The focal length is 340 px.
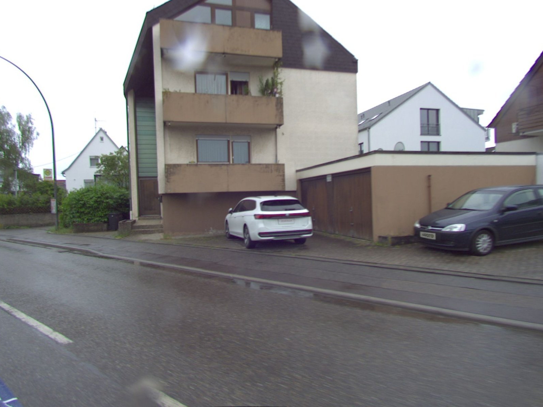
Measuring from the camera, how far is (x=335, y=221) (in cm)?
1228

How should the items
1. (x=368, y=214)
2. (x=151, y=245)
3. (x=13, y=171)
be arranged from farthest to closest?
(x=13, y=171), (x=151, y=245), (x=368, y=214)

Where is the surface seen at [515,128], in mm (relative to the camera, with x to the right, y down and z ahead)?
(11411, -3413, 16591)

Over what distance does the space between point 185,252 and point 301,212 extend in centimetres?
373

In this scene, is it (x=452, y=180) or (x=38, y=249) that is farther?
(x=38, y=249)

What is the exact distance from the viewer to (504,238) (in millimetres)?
7720

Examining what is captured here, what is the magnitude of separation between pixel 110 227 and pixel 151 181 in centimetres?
332

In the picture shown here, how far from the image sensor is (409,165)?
9965 millimetres

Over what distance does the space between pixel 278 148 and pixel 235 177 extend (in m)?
2.73

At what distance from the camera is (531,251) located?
7641 millimetres

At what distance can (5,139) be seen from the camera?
39868 mm

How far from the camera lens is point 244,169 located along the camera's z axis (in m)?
13.5

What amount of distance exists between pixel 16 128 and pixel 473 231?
1993 inches

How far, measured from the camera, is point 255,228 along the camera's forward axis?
9085 mm

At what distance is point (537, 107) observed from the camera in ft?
50.2

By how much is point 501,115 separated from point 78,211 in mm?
22821

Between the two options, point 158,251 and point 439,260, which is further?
point 158,251

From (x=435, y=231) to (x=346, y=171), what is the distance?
12.7 ft

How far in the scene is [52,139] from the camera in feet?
64.2

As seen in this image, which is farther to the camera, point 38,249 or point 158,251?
point 38,249

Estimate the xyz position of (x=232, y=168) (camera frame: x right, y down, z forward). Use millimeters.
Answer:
(-1551, -1363, 13384)

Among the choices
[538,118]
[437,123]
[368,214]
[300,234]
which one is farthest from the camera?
[437,123]

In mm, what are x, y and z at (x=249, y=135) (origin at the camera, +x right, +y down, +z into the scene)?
(-976, -2860, 14688)
